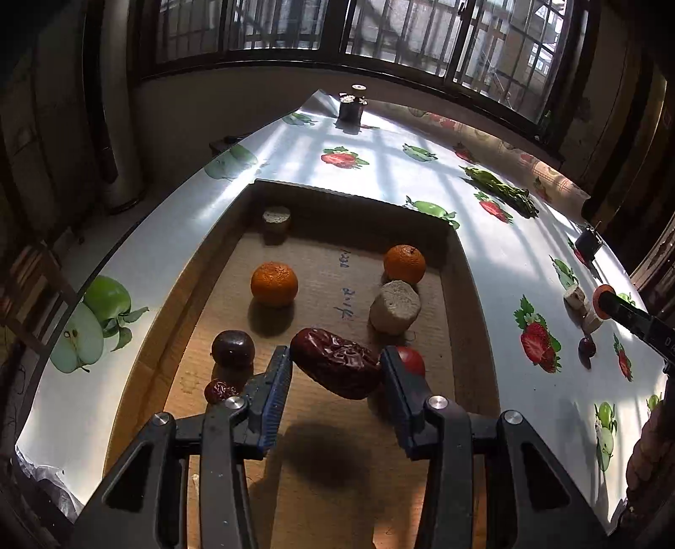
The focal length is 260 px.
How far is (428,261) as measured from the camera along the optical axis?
0.807ft

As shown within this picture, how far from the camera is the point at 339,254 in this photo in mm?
230

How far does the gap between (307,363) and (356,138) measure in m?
0.470

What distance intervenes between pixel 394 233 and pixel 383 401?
16.1cm

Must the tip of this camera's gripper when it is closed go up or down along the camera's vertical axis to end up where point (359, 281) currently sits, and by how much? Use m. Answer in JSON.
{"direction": "up", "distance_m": 0.038}

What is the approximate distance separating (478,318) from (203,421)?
18.0 cm

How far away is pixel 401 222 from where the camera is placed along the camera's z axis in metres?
0.241

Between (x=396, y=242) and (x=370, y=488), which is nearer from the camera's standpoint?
(x=370, y=488)

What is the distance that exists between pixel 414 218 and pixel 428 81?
1264 mm

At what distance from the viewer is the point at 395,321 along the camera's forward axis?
0.163m

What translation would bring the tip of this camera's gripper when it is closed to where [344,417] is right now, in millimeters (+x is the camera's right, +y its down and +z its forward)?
(5, 45, 12)

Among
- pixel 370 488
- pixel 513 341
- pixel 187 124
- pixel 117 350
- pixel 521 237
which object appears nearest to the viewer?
pixel 370 488

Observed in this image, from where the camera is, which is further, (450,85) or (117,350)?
(450,85)

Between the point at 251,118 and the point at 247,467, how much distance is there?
1.493 metres

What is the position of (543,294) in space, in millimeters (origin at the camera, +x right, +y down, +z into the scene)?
(266, 13, 255)

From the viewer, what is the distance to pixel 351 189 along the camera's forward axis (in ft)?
1.025

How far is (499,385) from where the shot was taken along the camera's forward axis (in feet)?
0.562

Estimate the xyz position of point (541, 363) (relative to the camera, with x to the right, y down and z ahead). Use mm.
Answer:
(204, 78, 190)

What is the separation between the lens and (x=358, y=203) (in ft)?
0.768

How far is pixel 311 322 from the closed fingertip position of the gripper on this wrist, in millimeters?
54

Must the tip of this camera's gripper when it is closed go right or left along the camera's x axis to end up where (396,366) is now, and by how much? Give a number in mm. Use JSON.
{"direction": "right", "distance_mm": 25}

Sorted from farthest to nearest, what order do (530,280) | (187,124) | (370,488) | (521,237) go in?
(187,124) > (521,237) > (530,280) > (370,488)

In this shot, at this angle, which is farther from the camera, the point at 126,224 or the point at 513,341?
the point at 126,224

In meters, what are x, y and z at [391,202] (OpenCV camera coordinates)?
(0.069, -0.104, 0.310)

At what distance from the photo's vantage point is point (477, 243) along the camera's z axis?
0.289 metres

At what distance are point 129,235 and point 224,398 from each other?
0.173m

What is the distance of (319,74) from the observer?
0.935m
